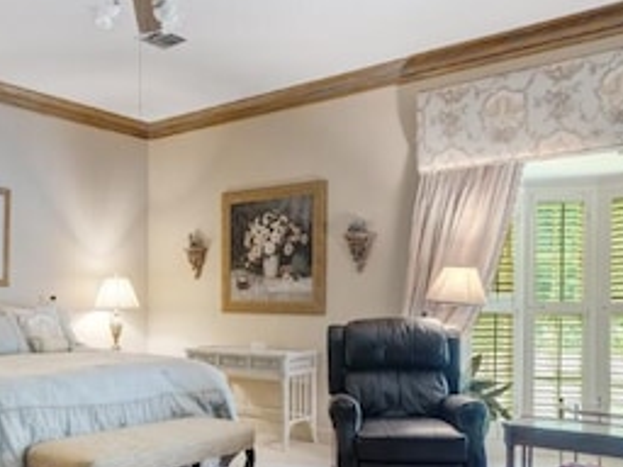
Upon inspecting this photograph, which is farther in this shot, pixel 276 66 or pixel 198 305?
pixel 198 305

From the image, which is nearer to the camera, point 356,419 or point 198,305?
point 356,419

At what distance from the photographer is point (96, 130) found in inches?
270

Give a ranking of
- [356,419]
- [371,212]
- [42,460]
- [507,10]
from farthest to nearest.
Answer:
1. [371,212]
2. [507,10]
3. [356,419]
4. [42,460]

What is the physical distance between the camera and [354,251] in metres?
5.90

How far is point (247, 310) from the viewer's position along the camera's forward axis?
6.48 meters

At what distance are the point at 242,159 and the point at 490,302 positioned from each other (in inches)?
98.3

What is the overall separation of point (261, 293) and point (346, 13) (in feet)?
8.30

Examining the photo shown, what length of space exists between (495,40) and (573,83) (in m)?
0.64

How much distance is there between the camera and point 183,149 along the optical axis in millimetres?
7119

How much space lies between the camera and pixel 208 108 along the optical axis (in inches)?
269

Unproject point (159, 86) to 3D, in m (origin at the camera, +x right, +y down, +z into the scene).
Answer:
(-1.30, -1.21, 6.18)

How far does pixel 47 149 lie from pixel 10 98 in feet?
1.78

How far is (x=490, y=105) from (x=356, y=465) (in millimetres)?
2730

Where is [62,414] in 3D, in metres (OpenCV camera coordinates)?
(-1.34, 0.97, 3.65)

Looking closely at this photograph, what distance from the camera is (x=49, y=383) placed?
369cm

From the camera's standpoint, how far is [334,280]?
604cm

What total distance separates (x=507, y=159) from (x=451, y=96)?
2.08ft

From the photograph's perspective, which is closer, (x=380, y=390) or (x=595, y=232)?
(x=380, y=390)

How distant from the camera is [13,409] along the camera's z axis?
134 inches

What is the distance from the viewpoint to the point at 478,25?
17.0ft

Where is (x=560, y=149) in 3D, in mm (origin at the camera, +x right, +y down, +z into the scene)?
(1560, -500, 5051)

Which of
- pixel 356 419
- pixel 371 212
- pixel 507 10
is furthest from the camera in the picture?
pixel 371 212
